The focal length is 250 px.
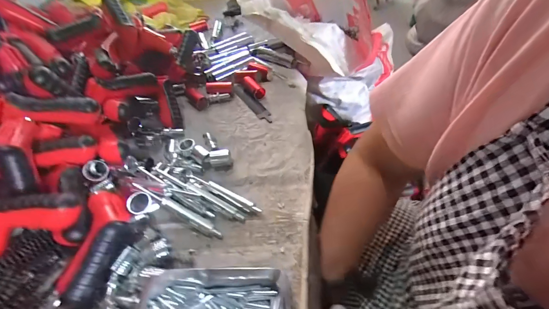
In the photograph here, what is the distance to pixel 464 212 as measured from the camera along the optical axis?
0.19 m

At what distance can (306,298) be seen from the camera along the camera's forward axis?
0.29m

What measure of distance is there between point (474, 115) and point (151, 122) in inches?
22.68

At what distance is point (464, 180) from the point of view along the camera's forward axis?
0.19 m

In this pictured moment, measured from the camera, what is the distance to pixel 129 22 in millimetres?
534

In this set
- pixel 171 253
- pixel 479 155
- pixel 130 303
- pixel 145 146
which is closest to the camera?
pixel 479 155

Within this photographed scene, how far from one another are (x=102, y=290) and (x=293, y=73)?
0.58 m

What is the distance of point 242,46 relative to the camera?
0.74 m

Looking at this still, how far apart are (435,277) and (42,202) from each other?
41.9 centimetres

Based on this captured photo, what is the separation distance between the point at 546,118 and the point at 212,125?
48.9cm

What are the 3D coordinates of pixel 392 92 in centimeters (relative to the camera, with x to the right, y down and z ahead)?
(12.6, -6.7, 26.7)

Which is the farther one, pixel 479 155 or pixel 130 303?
pixel 130 303

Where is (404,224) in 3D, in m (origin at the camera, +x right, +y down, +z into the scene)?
(0.251, 0.135, 0.481)

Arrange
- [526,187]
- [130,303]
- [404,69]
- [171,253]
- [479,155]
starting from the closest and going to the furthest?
[526,187] → [479,155] → [404,69] → [130,303] → [171,253]

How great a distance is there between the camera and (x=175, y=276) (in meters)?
0.30

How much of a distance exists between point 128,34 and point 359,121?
0.70m

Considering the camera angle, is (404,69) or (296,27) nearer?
(404,69)

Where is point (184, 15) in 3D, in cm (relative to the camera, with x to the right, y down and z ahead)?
(-41.2, -64.0, 114.9)

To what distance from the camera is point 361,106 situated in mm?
823

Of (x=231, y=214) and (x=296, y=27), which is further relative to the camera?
(x=296, y=27)

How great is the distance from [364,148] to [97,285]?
37.6cm

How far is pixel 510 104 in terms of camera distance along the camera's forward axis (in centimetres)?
15.5

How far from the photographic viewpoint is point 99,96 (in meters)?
0.45
